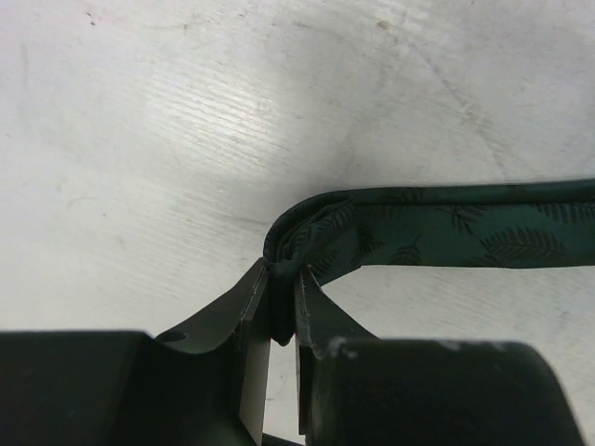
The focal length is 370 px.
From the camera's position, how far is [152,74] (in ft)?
0.498

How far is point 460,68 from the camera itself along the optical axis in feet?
0.461

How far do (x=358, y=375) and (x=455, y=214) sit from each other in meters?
0.151

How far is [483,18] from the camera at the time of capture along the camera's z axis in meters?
0.132

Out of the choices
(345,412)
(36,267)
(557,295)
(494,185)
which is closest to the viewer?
(345,412)

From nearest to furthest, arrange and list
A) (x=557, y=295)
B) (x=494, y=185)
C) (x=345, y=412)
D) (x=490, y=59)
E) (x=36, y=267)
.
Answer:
1. (x=345, y=412)
2. (x=490, y=59)
3. (x=494, y=185)
4. (x=557, y=295)
5. (x=36, y=267)

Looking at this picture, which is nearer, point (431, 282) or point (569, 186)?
point (569, 186)

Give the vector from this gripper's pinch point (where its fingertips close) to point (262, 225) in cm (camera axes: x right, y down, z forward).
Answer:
(-1.1, -1.8, 3.3)

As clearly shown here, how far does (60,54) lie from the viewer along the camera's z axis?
15.1 centimetres

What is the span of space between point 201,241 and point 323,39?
0.112 metres

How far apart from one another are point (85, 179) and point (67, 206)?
0.070 ft

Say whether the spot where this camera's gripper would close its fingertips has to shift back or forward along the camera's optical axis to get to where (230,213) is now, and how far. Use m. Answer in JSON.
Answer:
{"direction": "forward", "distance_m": 0.032}

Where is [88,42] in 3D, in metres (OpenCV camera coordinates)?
(-0.084, -0.076, 0.148)

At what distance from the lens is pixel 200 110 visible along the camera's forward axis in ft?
0.516

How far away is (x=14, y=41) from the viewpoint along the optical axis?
15.0 cm

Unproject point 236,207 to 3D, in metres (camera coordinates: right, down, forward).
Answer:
(-0.029, -0.010, 0.179)

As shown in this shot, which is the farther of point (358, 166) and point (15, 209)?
point (15, 209)

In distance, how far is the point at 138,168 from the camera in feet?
0.569

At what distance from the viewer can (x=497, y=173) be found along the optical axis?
0.159m

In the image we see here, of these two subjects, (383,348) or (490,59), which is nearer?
(383,348)

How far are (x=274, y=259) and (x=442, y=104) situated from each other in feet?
0.309

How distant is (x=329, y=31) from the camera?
138mm

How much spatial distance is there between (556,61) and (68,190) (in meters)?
0.223

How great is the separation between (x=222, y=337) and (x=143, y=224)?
135mm

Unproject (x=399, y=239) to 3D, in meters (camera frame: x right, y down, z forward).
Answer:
(0.049, 0.006, 0.173)

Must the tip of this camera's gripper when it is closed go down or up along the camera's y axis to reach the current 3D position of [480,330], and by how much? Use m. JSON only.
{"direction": "down", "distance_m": 0.041}

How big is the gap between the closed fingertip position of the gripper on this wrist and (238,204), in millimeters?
46
